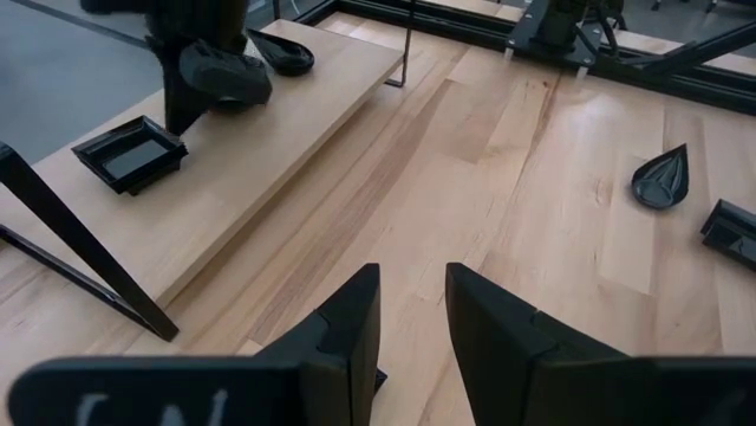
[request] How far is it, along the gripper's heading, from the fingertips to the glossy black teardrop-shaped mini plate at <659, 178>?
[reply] Approximately 286 mm.
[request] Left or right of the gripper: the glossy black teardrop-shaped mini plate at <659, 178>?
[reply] Right, no doubt.
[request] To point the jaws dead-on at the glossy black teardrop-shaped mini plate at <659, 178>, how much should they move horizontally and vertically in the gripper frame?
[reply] Go 277 mm to the right and 41 mm down.
